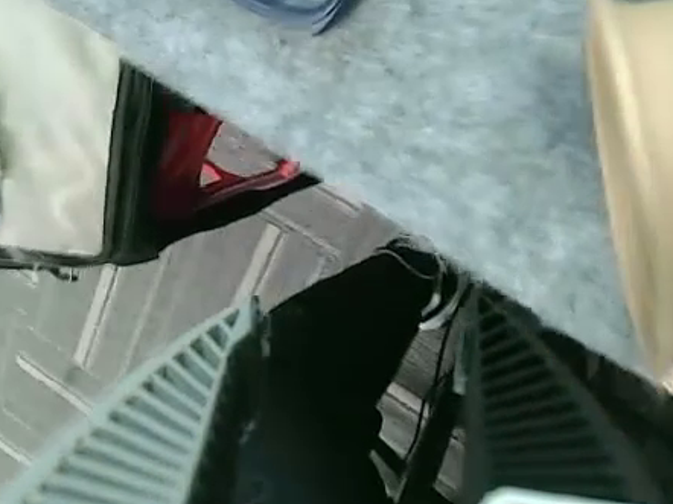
Question: How far into the scene is point <299, 84>, counting from the camera? Roughly is fine.
Answer: 18 centimetres

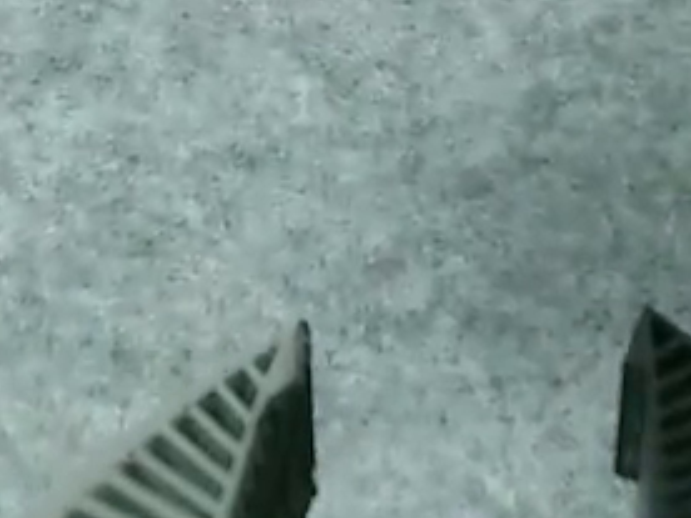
Question: How far into the scene is point <91, 41>, counting from the camera? Roughly is fine.
Answer: 20 centimetres

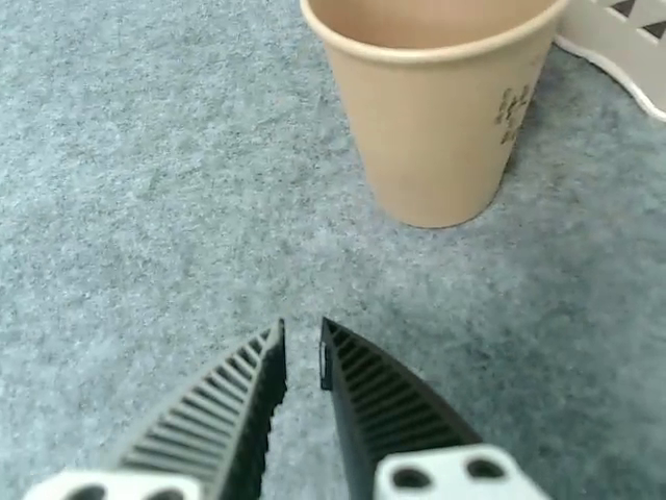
Question: How far into the scene is point <202, 417>, counting from the camera? Roughly is fine.
Answer: 9 centimetres

